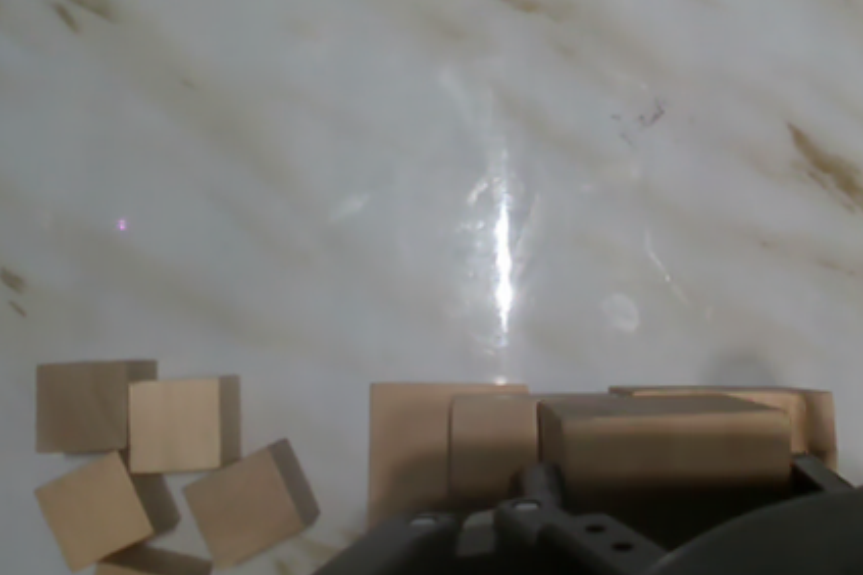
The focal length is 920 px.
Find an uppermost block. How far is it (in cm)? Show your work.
Position in the image: (80, 386)
Endpoints: (96, 361), (96, 451)
Apparent span = 451 − 361 = 90 px
True span ≈ 2.9 cm
Depth = focal length × true span ÷ apparent span = 920 × 2.9 ÷ 90 = 29.6 cm
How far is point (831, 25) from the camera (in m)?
0.360
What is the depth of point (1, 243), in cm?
33.4
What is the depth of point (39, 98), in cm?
34.0
